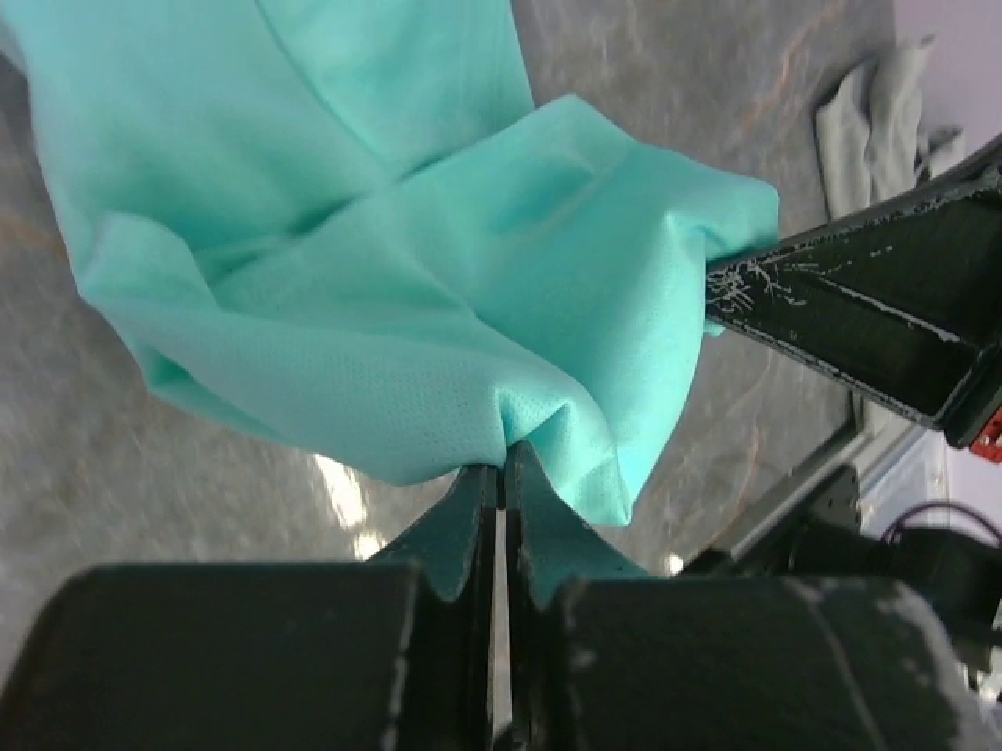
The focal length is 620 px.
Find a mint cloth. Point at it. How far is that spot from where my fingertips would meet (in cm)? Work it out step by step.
Where the fingertips would meet: at (502, 455), depth ≈ 14.9 cm
Mint cloth: at (370, 262), depth ≈ 23.7 cm
Forward = object depth − fingertip depth = 23.7 − 14.9 = 8.8 cm
Right of the fingertips ≈ -5.2 cm
Down from the fingertips ≈ -6.3 cm
Straight-line distance = √(forward² + right² + down²) = √(8.8² + (-5.2)² + (-6.3)²) = 12.0 cm
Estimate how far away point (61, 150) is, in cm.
19.2
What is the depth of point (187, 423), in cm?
23.3
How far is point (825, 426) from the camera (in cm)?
52.2
